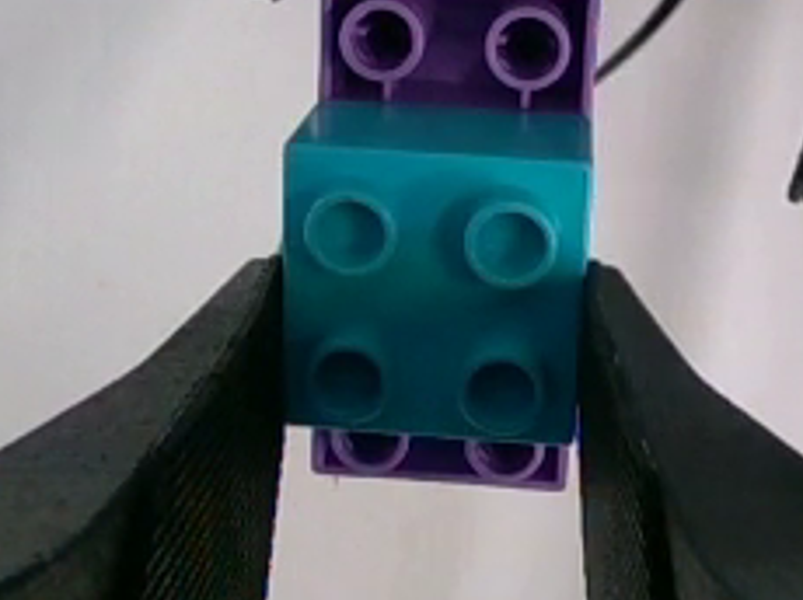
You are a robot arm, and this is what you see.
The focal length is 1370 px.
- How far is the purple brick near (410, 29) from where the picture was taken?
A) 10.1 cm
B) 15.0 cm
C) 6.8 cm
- B) 15.0 cm
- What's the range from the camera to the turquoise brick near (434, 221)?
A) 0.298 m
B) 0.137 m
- B) 0.137 m
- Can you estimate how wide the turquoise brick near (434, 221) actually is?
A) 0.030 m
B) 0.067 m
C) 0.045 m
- A) 0.030 m
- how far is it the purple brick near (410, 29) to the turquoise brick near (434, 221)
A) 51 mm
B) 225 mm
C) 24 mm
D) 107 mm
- C) 24 mm
